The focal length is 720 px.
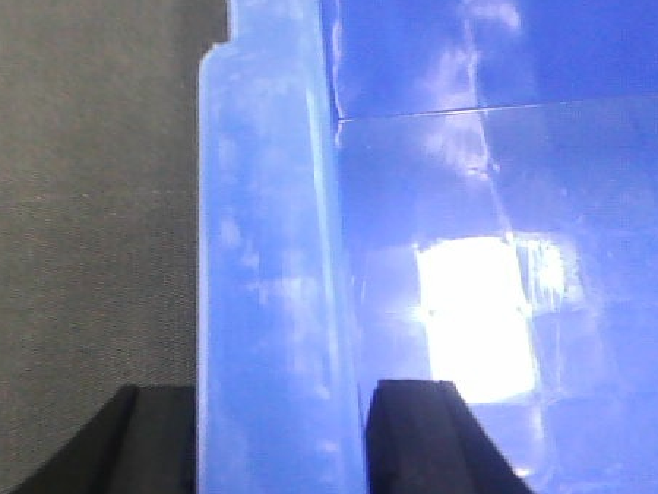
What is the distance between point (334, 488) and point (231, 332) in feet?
0.081

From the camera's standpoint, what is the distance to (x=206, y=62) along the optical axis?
0.124 meters

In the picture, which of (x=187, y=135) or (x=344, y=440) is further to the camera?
(x=187, y=135)

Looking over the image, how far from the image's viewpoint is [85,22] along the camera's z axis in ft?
1.358

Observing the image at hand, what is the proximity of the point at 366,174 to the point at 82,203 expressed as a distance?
15.1cm

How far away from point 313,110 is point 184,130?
26.5 cm

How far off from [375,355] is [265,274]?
18.2 cm

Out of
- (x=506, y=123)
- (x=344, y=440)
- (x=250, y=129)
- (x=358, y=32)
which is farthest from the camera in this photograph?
(x=506, y=123)

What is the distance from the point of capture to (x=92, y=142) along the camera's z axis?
379mm

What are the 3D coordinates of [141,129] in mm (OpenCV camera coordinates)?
(-101, -63, 380)

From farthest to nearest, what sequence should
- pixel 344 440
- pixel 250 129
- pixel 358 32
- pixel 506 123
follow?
pixel 506 123, pixel 358 32, pixel 250 129, pixel 344 440

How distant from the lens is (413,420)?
0.097 m

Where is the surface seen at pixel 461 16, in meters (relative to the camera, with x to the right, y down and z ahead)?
(0.049, -0.086, 0.271)

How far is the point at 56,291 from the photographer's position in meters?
0.343

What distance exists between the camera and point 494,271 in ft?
0.975

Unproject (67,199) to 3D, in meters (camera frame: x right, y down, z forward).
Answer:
(-0.134, -0.024, 0.364)

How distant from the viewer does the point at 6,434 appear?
1.030ft

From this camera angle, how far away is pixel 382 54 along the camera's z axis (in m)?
0.288

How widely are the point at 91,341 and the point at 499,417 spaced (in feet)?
0.604

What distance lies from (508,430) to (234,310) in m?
0.195

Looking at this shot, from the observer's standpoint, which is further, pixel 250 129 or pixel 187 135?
pixel 187 135

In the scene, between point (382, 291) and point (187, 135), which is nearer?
point (382, 291)

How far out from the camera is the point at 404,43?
0.282m
